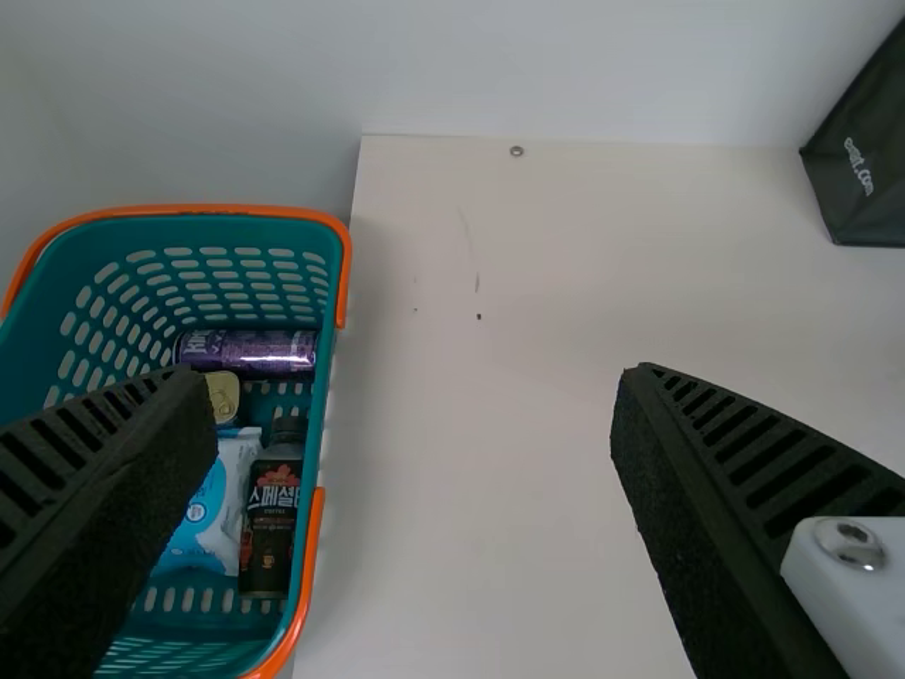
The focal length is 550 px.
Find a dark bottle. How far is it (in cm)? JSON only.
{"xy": [272, 517], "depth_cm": 49.0}
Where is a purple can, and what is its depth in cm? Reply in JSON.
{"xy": [249, 351], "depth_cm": 57.8}
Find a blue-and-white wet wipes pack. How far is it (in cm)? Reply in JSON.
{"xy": [214, 517], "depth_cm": 50.2}
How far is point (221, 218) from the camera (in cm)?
50.4
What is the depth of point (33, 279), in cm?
44.6
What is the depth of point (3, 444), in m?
0.084
